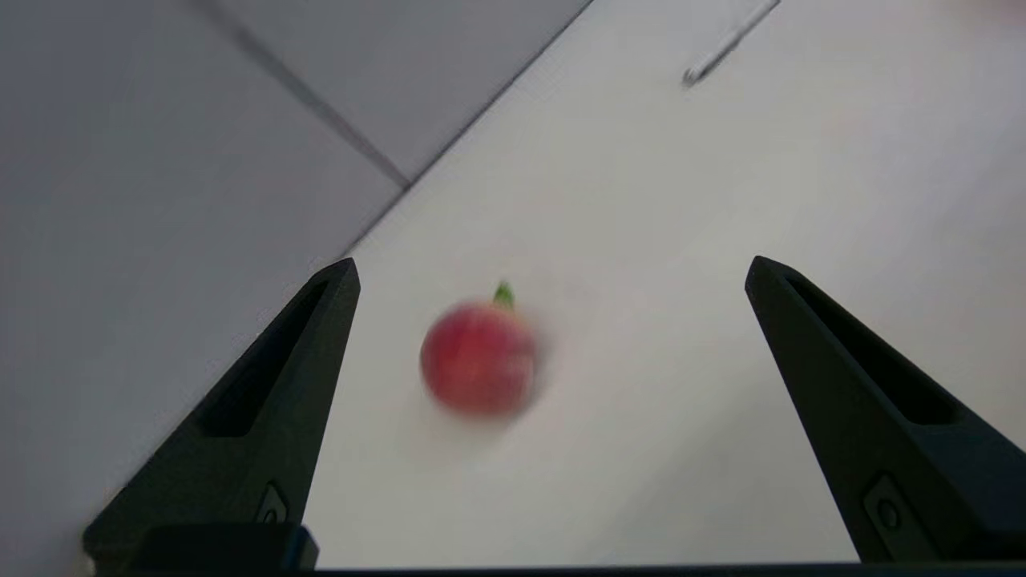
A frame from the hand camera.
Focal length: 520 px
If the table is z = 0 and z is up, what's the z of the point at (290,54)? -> 15.0 cm.
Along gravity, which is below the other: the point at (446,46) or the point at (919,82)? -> The point at (919,82).
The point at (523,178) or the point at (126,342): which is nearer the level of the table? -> The point at (523,178).
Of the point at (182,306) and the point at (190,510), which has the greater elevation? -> The point at (190,510).
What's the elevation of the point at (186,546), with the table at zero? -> 29.3 cm.
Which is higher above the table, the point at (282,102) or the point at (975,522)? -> The point at (975,522).
